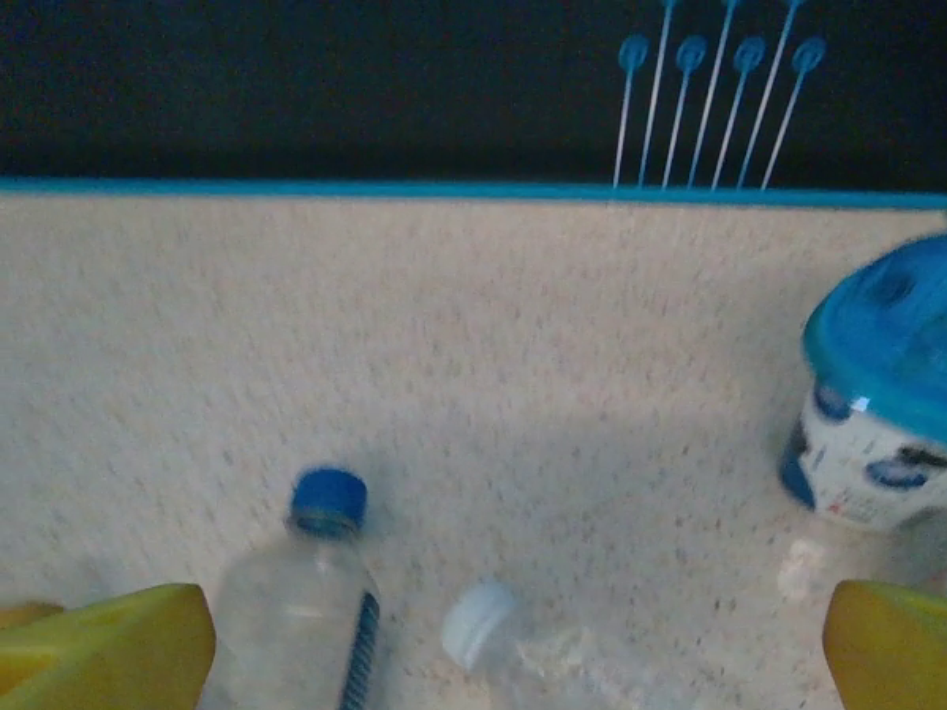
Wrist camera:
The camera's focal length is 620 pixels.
Which way, right or left, should you tell someone standing behind the camera and facing the same way to turn so the blue-capped bottle at pixel (298, 625) is straight ahead?

left

If the blue-capped bottle at pixel (298, 625) switched sides relative to the gripper, would it end up on the camera's left?

no

